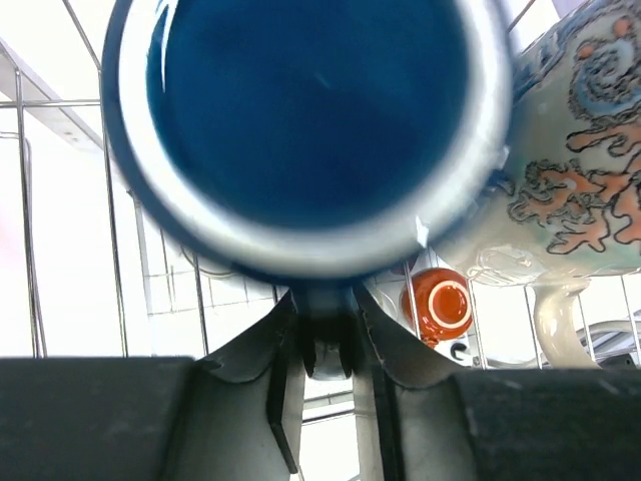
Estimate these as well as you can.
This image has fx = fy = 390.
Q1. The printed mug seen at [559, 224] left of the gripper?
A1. no

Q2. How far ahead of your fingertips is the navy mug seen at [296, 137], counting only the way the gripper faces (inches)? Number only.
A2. 0.4

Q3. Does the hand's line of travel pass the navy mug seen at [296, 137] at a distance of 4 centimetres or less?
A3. no

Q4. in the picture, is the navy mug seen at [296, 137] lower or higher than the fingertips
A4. higher

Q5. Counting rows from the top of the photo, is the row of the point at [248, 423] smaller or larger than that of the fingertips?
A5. larger

